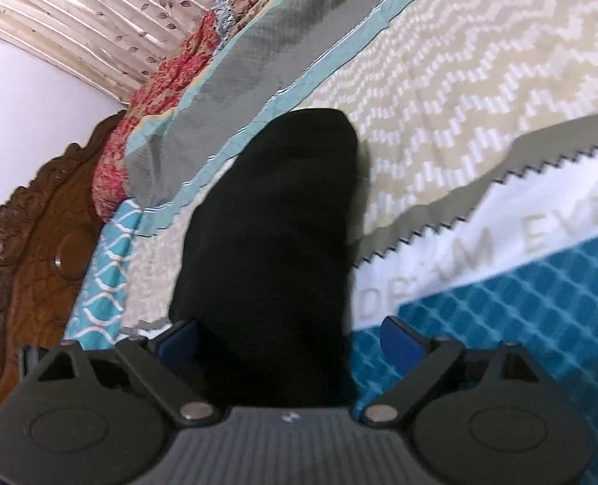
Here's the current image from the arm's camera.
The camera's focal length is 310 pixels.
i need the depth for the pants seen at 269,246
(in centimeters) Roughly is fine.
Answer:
About 15 centimeters
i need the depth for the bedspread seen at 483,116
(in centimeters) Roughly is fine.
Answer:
About 15 centimeters
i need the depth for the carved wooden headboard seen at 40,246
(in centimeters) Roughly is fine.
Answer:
About 84 centimeters
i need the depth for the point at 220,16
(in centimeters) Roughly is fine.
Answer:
About 82 centimeters
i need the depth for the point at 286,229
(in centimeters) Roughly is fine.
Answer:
About 15 centimeters
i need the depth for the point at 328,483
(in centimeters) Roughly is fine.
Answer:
About 4 centimeters
